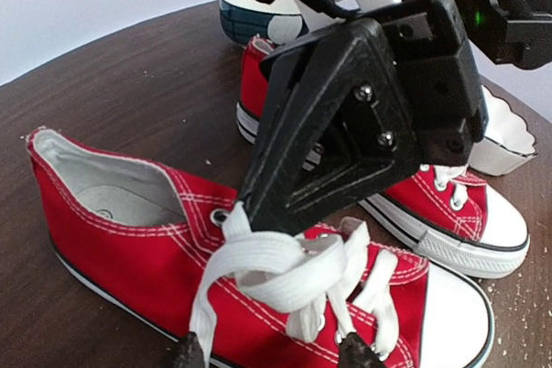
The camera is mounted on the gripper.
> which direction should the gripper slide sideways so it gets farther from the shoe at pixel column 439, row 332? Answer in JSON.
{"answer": "left"}
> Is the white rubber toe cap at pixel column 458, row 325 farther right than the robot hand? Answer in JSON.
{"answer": true}
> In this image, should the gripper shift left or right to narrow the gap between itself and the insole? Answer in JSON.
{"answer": "left"}
